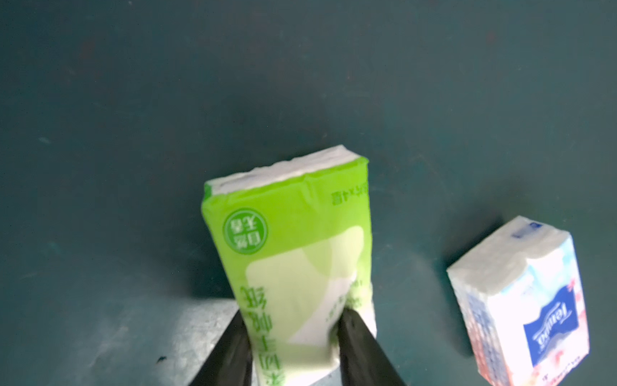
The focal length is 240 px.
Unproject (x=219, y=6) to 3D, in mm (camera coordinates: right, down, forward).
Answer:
(-31, -60, 80)

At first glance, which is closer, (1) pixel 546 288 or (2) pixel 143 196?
(2) pixel 143 196

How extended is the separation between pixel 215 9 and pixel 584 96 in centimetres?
18.7

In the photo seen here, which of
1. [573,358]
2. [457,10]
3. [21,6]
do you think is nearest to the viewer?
[21,6]

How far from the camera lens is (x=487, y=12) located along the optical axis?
0.109 metres

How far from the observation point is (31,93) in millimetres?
71

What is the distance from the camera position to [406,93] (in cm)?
10.5

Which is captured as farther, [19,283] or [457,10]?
[457,10]

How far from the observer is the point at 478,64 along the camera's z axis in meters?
0.113

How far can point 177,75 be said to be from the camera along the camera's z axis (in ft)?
0.265

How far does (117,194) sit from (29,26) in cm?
5.3

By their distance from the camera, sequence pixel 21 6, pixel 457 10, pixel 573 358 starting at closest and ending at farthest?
1. pixel 21 6
2. pixel 457 10
3. pixel 573 358

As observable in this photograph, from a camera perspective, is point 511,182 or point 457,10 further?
point 511,182

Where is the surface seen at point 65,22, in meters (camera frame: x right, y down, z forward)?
(-0.075, -0.049, 0.070)

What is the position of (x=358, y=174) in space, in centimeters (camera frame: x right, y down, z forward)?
(1.5, -0.5, 7.6)

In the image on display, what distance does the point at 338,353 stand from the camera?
8.6cm

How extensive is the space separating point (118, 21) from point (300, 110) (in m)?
0.065

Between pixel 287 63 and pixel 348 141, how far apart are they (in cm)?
3.8

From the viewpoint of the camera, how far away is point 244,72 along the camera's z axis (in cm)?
8.6

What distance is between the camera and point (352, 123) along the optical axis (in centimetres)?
10.1

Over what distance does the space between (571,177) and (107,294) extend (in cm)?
23.4

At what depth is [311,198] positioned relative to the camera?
7.1 cm

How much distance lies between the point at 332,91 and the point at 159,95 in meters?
0.063
